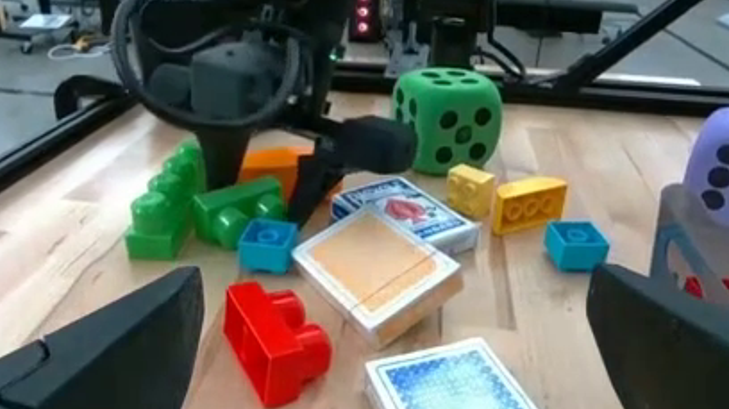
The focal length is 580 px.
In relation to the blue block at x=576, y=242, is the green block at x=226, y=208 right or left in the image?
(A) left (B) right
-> (A)
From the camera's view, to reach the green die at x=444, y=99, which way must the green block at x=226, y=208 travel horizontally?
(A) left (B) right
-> (B)
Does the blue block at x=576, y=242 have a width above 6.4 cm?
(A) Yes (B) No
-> (B)
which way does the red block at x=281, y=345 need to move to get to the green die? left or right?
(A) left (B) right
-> (B)
